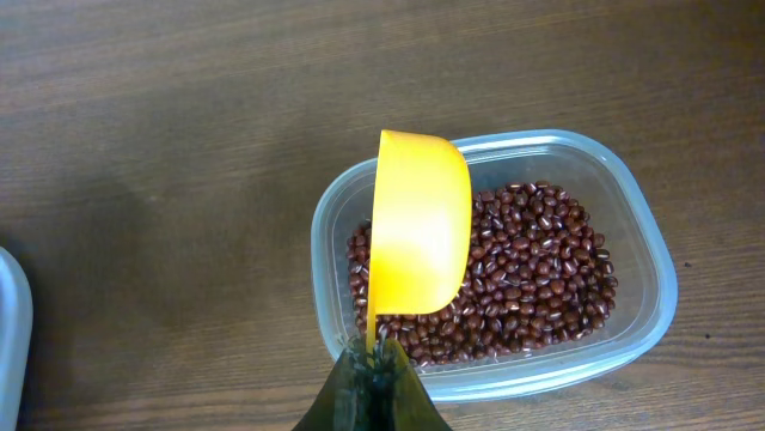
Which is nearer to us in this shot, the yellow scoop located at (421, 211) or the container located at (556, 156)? The yellow scoop
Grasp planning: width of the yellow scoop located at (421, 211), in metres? 0.028 metres
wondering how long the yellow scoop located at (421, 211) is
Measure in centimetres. 5.4 centimetres
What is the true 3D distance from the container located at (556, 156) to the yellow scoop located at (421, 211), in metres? 0.127 metres
